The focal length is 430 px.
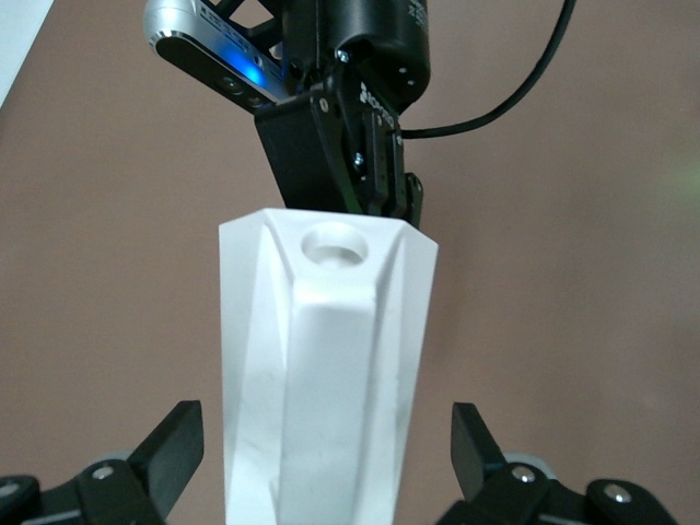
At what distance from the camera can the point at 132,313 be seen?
51.9 cm

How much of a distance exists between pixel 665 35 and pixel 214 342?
0.738 m

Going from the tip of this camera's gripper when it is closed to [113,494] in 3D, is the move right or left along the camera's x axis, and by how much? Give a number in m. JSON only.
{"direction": "left", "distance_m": 0.044}

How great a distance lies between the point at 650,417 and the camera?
1.672ft

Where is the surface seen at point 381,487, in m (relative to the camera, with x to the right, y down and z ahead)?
(0.010, 0.081, 0.156)

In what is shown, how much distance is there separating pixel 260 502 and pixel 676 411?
0.564 m

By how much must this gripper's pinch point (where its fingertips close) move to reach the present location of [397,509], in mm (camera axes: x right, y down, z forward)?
(62, 219, 325)

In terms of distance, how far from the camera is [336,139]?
0.622ft

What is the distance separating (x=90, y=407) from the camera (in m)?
0.501

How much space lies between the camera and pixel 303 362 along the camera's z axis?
5.09 inches

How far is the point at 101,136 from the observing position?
1.817 ft

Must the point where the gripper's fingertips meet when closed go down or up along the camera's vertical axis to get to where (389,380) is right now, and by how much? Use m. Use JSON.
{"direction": "up", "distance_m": 0.023}

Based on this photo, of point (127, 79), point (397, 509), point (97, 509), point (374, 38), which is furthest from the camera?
point (127, 79)

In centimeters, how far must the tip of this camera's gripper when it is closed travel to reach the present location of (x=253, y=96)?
16.9

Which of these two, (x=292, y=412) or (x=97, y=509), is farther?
(x=292, y=412)

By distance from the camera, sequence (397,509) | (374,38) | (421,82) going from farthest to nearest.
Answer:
(397,509)
(421,82)
(374,38)

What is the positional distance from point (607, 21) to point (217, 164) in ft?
1.895

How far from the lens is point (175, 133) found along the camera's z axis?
55.6cm

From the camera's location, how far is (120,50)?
0.574m

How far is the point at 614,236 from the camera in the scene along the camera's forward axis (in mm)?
543

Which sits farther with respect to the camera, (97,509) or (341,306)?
(341,306)

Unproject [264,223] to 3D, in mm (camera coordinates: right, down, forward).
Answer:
(-31, -15, 146)

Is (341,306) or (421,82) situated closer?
(341,306)

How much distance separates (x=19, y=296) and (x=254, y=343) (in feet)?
1.753

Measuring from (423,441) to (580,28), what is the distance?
0.596 metres

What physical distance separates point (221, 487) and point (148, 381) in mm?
152

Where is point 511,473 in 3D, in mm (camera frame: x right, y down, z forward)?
(40, 52, 106)
